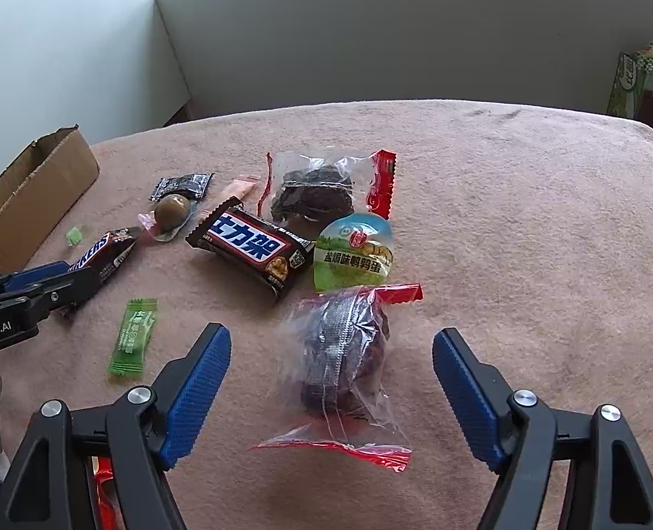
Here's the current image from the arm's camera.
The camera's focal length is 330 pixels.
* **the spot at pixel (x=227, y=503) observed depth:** 0.104 m
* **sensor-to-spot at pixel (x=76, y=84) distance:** 0.395 m
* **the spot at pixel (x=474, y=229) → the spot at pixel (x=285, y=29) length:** 0.659 m
